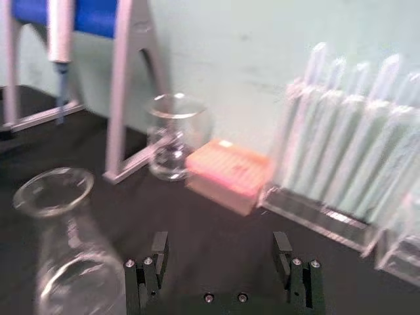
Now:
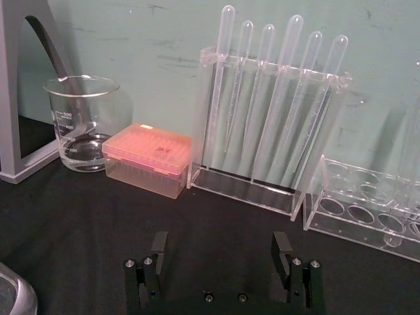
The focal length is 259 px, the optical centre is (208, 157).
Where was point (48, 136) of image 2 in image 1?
[140, 141]
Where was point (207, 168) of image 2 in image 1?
[279, 189]
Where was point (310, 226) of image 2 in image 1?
[383, 267]
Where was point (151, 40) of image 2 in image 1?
[240, 66]
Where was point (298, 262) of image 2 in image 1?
on the gripper
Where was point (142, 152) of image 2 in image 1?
[221, 169]
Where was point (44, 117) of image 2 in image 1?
[138, 123]
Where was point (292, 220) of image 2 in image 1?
[364, 255]
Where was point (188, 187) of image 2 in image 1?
[258, 206]
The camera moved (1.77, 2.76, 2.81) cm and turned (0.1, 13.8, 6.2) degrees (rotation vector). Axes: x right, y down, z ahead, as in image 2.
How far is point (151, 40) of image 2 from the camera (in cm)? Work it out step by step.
Match in image 1: (240, 66)
Lens distortion: small
With the camera's turn undone = (240, 66) rotated by (-0.1, -13.8, -6.2) degrees = (167, 67)
Disparity in y = 67 - 40 = 27 px
Pixels from centre = 67 - 157 = -90 px
Depth = (focal length * move down - pixels from centre * move ahead) / disparity = (259 * 2.76 - (-90) * 2.81) / 27 = (714.84 - (-252.9)) / 27 = 967.74 / 27 = 35.8 cm
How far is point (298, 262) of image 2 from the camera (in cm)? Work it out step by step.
Match in image 1: it moves with the camera, so can't triangulate
Depth by eye ~ 13.8 cm
